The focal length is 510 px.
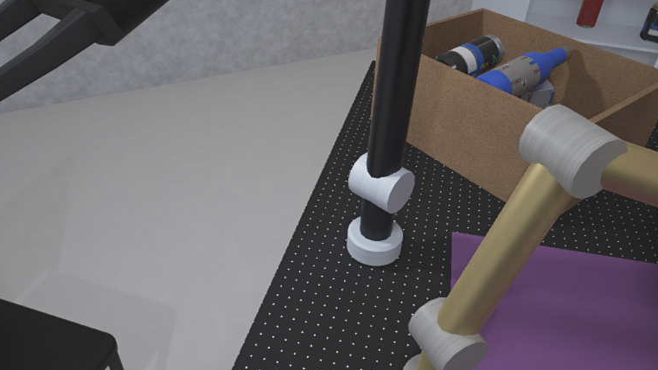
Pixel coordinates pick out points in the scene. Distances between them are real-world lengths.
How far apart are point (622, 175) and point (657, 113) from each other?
0.602 metres

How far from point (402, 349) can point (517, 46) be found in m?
0.711

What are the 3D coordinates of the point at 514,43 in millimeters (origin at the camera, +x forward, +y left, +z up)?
(1044, -377, 287)

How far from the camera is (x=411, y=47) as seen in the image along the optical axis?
0.539m

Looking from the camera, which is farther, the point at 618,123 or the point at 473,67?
the point at 473,67

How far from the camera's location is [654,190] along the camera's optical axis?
1.259 feet

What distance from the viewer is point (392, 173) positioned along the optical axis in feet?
2.074

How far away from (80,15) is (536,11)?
2071 mm

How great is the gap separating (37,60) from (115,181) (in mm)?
2303

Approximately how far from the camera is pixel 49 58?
0.816ft

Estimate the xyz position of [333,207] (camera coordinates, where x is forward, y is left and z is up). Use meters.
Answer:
(0.807, -0.007, -0.036)

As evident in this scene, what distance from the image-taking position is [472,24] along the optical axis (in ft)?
3.527

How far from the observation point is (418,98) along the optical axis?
0.906m

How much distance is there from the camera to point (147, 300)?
1.835 metres

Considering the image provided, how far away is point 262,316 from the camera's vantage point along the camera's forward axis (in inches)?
24.90
